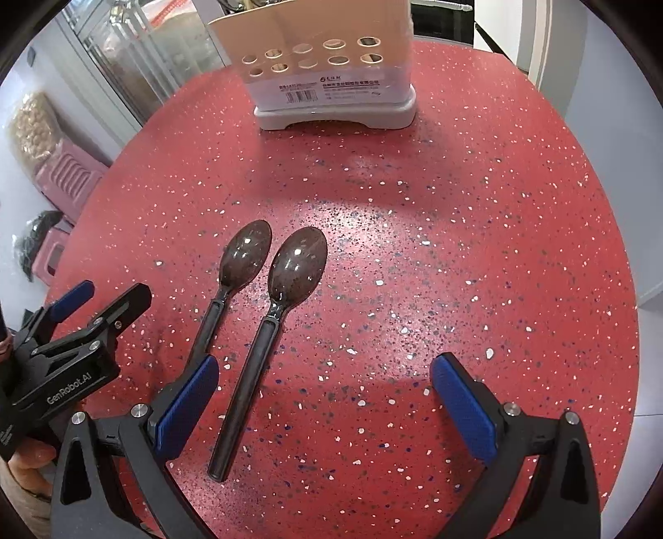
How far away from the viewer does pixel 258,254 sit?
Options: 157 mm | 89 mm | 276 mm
157 mm
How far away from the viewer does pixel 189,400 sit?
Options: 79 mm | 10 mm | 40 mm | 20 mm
79 mm
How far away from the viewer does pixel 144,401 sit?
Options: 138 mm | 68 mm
138 mm
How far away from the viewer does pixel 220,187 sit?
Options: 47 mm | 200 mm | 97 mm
200 mm
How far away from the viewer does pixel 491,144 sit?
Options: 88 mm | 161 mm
161 mm
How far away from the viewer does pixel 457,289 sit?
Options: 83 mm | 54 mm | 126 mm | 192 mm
126 mm
